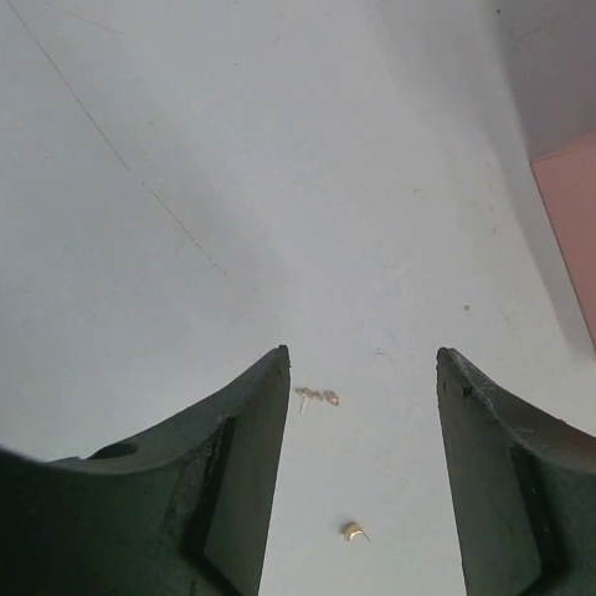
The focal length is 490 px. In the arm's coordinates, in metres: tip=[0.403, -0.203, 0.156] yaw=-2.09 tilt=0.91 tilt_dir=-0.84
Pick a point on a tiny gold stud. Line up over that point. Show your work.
Tiny gold stud: at (318, 396)
Spot straight below the gripper: (272, 324)
Gap right in the image ~ 0.027 m
Gap up in the image ~ -0.046 m
Image right, in the arm's axes = (cos(yaw), sin(yaw)) = (cos(-2.09), sin(-2.09)) = (-0.496, -0.868)
Image up, in the arm's axes = (-sin(yaw), cos(yaw)) = (0.868, -0.496)
Move = gap right * image right + gap up * image up = 0.027 * (-0.496, -0.868) + (-0.046) * (0.868, -0.496) = (-0.053, -0.001) m
New position = tip + move = (0.403, -0.203) + (-0.053, -0.001) = (0.350, -0.204) m
Length of the move = sqrt((-0.053)**2 + (-0.001)**2) = 0.053 m
Lined up before the move (within 0.02 m)? 0.053 >= 0.02, so no
